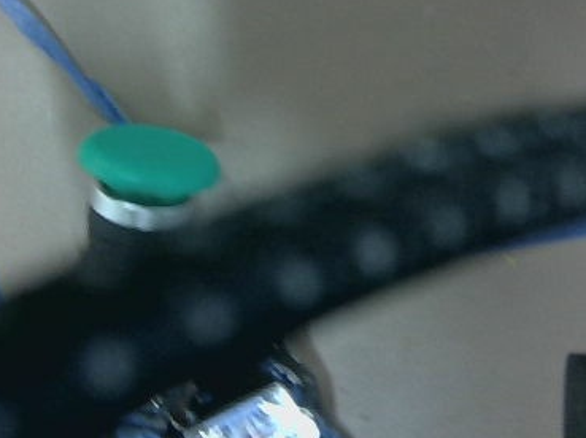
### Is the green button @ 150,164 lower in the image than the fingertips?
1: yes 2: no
2: no

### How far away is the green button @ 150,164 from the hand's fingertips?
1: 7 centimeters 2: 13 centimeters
1: 7 centimeters

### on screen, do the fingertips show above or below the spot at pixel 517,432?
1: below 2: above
2: above

